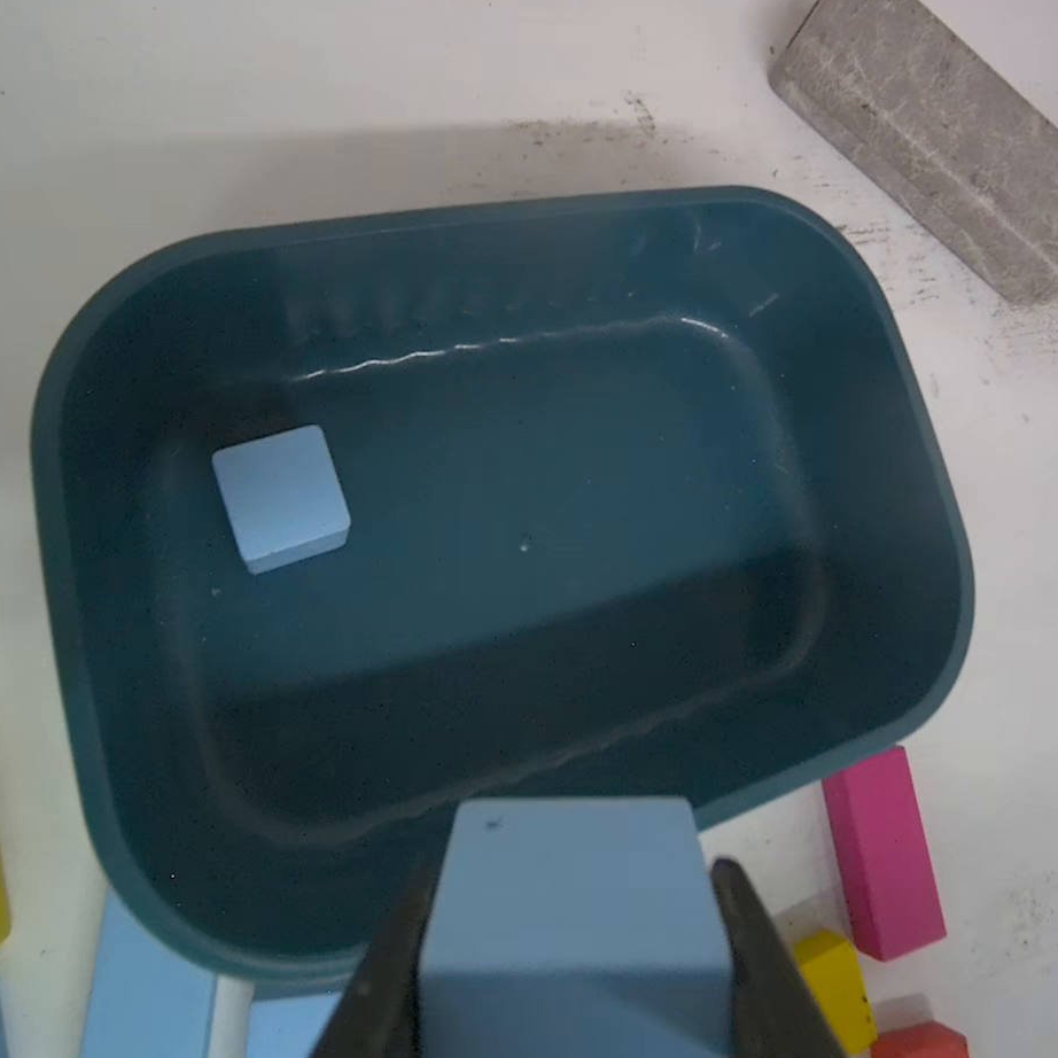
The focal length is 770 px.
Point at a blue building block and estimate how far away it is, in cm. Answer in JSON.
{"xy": [573, 974], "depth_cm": 7.1}
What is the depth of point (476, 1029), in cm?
7.2
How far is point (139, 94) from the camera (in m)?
0.261
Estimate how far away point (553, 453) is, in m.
0.273
